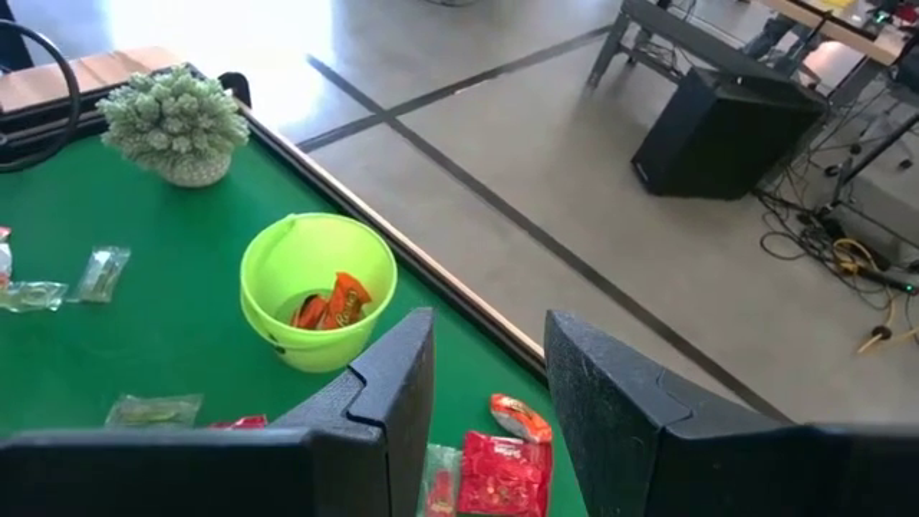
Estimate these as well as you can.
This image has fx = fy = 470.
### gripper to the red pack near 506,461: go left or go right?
Right.

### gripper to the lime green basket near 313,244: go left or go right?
Left.

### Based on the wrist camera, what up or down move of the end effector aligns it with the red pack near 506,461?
Down 31.3 centimetres.

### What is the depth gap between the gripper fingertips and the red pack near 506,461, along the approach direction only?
27.9 centimetres.

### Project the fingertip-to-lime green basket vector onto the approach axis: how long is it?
39.0 centimetres.

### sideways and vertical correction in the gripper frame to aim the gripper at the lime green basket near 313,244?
Left 16.8 centimetres / down 11.6 centimetres.

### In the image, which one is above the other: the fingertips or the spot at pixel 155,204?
The spot at pixel 155,204.

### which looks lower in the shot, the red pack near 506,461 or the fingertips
The red pack near 506,461.

